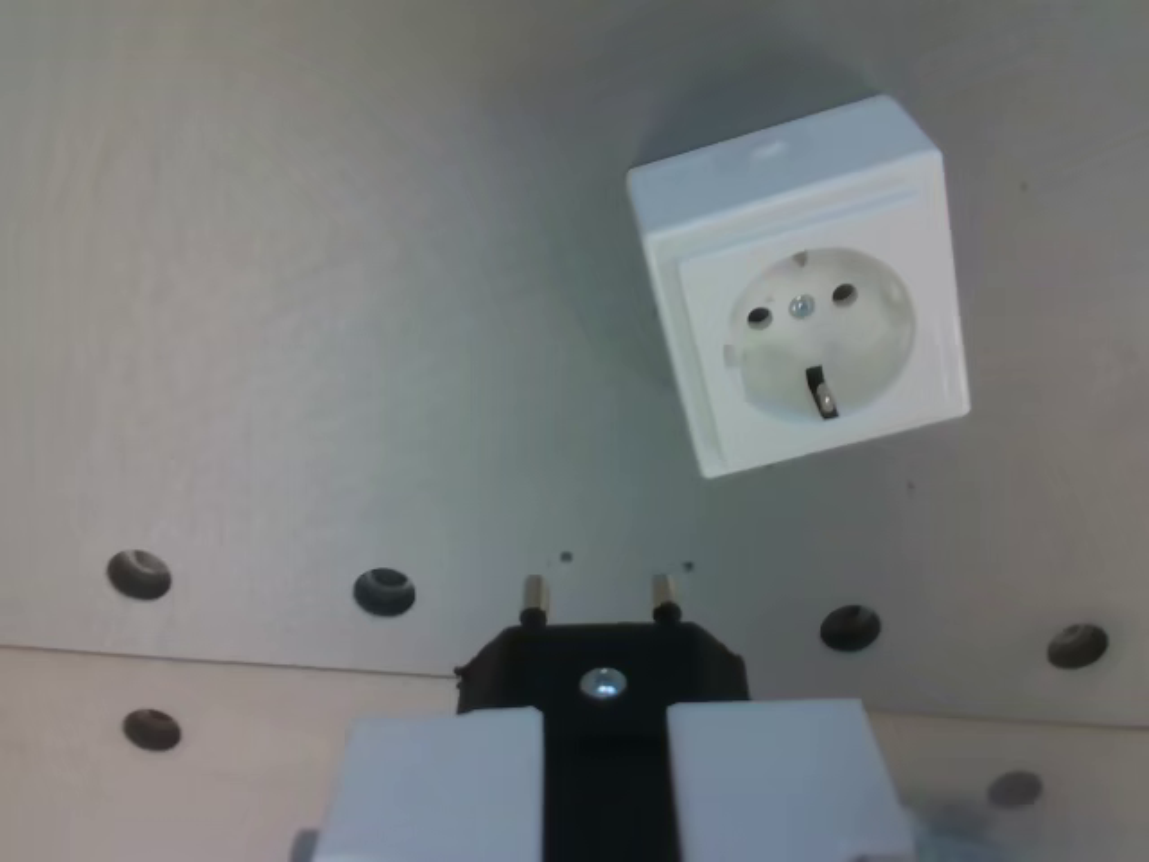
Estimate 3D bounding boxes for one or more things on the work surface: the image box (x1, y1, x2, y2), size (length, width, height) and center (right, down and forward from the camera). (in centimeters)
- white power socket: [628, 97, 969, 478], [6.2, 6.1, 5.1], [5.0, -3.4, 25.0] cm

